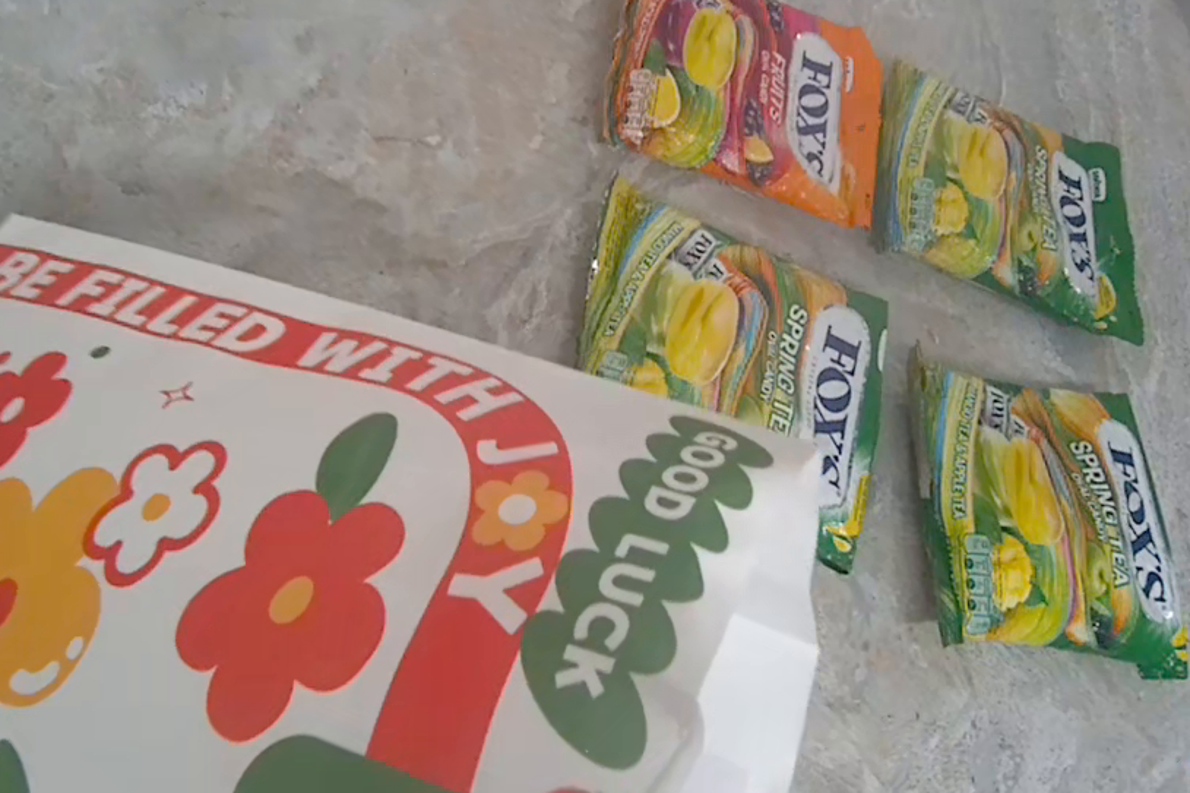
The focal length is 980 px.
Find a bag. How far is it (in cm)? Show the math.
Position in the image: (715, 327)
Endpoints: (585, 310), (877, 443)
Apparent size = √((877 - 585)² + (443 - 310)²) = 321 px
Actual size ≈ 16.2 cm
Distance = focal length × actual size / apparent size = 980 × 16.2 / 321 = 49.5 cm
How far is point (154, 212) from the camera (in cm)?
43.6
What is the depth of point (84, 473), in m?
0.237
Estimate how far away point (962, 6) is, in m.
0.672
